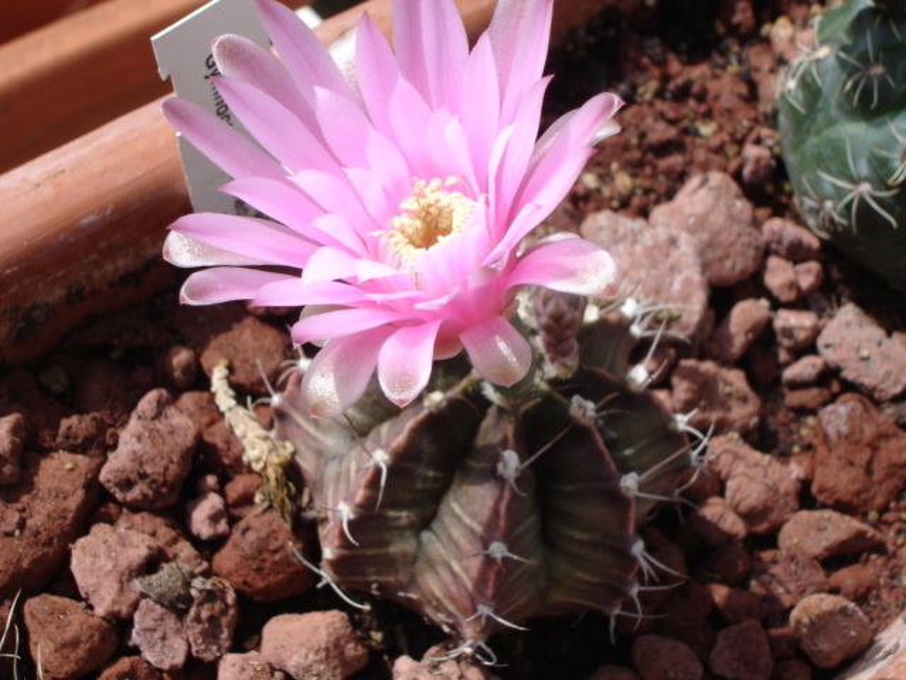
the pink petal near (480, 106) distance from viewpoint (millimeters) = 151
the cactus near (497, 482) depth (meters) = 0.162
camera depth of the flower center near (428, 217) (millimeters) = 159
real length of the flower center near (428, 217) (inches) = 0.4
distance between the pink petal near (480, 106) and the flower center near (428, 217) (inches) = 0.6
